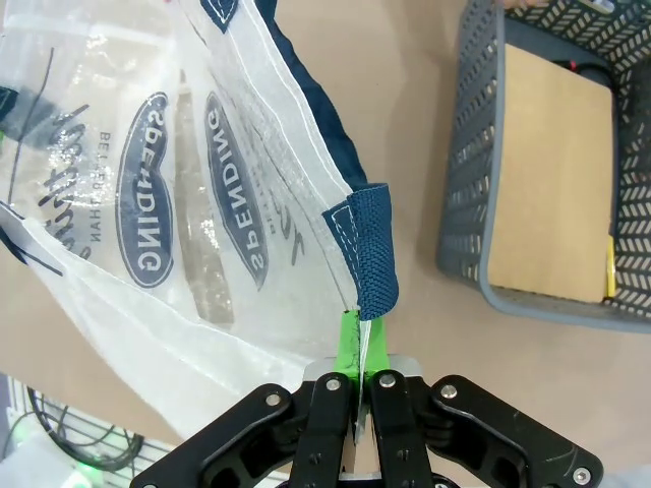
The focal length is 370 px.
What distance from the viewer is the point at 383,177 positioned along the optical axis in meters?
0.323

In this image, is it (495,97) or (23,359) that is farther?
(23,359)

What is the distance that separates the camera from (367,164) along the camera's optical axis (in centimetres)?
32.4

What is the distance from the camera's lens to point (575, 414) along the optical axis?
1.071ft

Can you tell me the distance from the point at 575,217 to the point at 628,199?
3.03 inches

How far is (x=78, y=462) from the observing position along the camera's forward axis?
0.474 meters

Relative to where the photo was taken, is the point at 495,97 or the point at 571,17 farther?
the point at 571,17

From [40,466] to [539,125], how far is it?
0.865m

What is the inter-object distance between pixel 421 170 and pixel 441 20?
0.171 meters

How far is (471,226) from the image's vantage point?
0.740 ft

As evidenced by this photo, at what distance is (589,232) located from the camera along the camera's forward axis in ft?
0.991

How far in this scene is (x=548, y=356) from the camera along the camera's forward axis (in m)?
0.325

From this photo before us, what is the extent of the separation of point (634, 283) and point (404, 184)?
25.4 cm

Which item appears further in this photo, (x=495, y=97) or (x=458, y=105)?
(x=458, y=105)

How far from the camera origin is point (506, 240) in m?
0.307

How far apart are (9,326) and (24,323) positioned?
0.034 m

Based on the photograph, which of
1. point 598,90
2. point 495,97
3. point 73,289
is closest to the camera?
point 73,289

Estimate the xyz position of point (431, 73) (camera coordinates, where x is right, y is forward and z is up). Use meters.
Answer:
(0.103, 0.322, 0.173)

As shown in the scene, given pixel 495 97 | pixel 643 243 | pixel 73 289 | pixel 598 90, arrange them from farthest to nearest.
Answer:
1. pixel 598 90
2. pixel 643 243
3. pixel 495 97
4. pixel 73 289

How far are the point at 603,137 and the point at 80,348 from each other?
23.93 inches

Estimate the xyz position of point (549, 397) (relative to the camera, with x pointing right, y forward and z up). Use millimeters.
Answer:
(241, 326, -157)

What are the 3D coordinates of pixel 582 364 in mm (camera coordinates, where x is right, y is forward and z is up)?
(282, 325, -125)

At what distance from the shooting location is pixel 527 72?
30.1 centimetres
